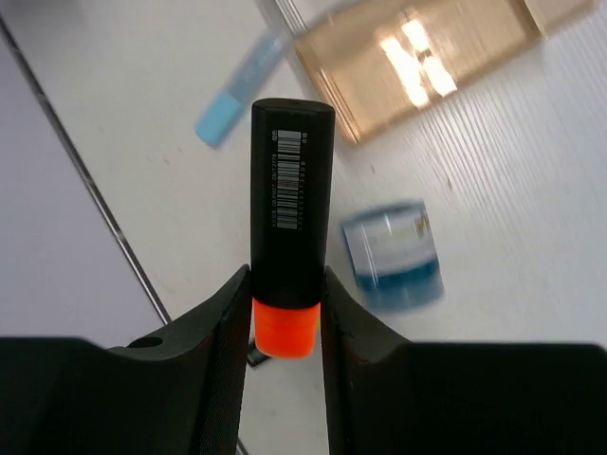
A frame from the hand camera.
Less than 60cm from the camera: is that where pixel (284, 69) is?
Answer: yes
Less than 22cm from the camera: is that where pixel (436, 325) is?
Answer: no
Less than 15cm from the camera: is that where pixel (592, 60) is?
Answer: no
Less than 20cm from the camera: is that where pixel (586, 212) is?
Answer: no
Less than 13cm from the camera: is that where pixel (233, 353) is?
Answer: yes
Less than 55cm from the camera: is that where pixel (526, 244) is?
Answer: yes
